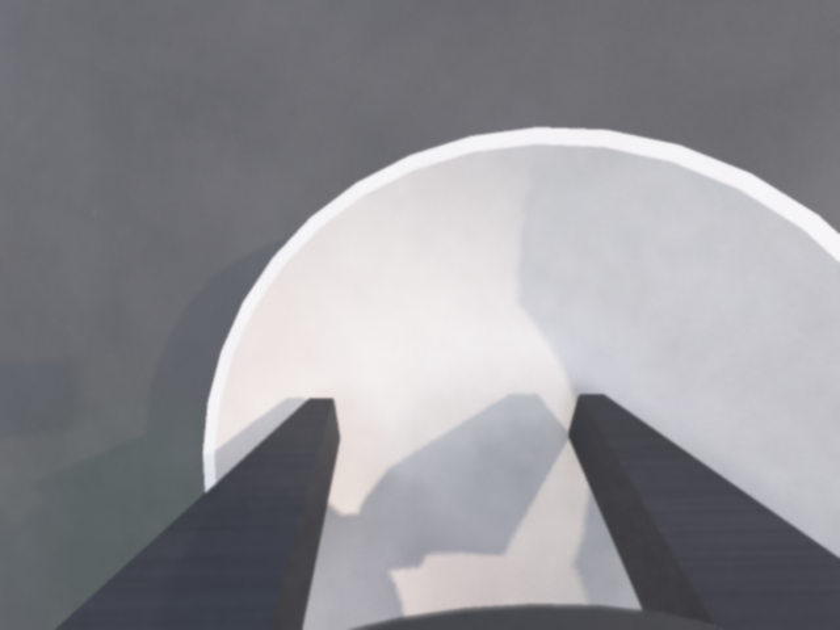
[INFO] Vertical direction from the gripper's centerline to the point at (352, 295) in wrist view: up
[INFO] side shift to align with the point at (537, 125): right 2.6 cm
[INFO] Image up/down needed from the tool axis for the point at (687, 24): up
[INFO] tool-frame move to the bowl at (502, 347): right 1.5 cm, up 0.9 cm, forward 1.8 cm
